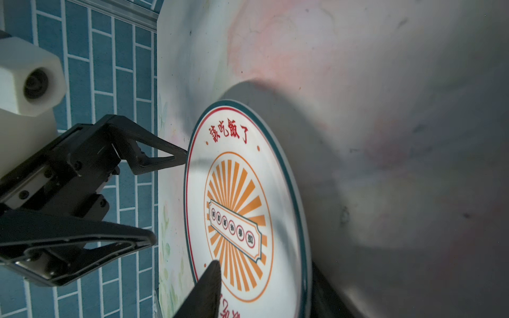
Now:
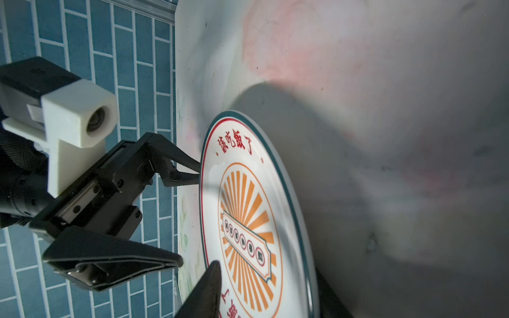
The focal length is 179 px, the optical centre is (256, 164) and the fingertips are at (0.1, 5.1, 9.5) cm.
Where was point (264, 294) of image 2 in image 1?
[253, 274]
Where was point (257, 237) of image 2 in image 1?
[248, 221]
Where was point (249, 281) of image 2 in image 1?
[237, 264]
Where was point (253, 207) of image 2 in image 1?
[244, 194]
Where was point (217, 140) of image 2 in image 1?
[208, 129]
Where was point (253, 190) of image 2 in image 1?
[246, 177]
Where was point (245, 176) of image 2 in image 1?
[237, 165]
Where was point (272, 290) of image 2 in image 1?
[261, 269]
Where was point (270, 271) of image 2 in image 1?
[260, 252]
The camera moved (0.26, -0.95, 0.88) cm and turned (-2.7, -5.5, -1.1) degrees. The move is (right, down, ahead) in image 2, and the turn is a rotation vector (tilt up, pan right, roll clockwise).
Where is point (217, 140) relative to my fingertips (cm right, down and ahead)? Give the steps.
Same point in image 1: (208, 129)
Lens distortion: small, but non-square pixels can throw off triangulation
Depth ~ 14.1 cm
Right of the camera = (x - centre x) * depth / focal length = (217 - 256) * 14.1 / 179 = -3.1 cm
Down from the camera = (y - centre y) * depth / focal length = (140 - 164) * 14.1 / 179 = -1.9 cm
From the fingertips = (right, down, depth) - fingertips = (-3.1, -1.9, 14.1) - (0.1, 5.1, 9.5) = (-3.2, -7.0, 4.6) cm
Between the fingers? no
